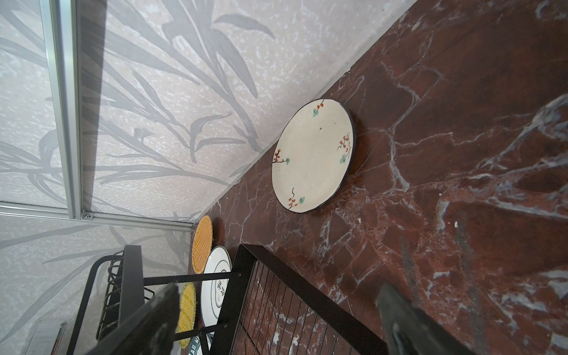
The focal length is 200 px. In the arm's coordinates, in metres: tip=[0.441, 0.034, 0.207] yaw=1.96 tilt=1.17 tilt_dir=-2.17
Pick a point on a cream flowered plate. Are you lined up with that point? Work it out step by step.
Cream flowered plate: pixel (316, 143)
Going straight down, the gripper lands at: (429, 283)
Error right in the image ≈ -0.119 m
Error up in the image ≈ 0.212 m
Image right, in the arm's axes = (cos(yaw), sin(yaw)) = (cos(1.96), sin(1.96)) = (-0.379, 0.925)
Image up, in the arm's axes = (-sin(yaw), cos(yaw)) = (-0.925, -0.379)
Move = error right × image right + error up × image up = -0.119 × (-0.379, 0.925) + 0.212 × (-0.925, -0.379) = (-0.151, -0.190) m
Target = tip + move = (0.441, 0.034) + (-0.151, -0.190) = (0.290, -0.156) m
Length of the move = √((-0.151)² + (-0.190)²) = 0.243 m
Lined up (within 0.02 m)? 0.243 ≥ 0.02, so no
